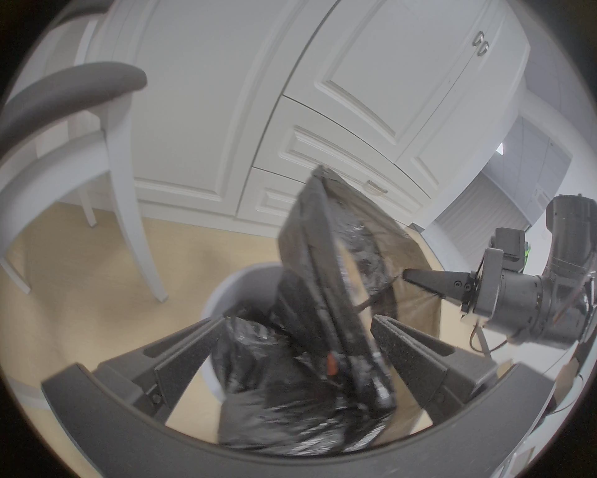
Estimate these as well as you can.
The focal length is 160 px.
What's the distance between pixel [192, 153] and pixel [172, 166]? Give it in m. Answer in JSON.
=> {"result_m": 0.068}
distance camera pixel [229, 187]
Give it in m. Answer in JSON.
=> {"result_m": 0.410}
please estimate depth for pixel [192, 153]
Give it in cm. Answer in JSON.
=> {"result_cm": 31.1}
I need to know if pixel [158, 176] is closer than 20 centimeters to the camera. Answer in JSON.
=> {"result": false}
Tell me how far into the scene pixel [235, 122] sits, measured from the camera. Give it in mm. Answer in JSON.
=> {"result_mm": 287}
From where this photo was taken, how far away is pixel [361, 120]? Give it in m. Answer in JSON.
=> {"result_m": 0.329}
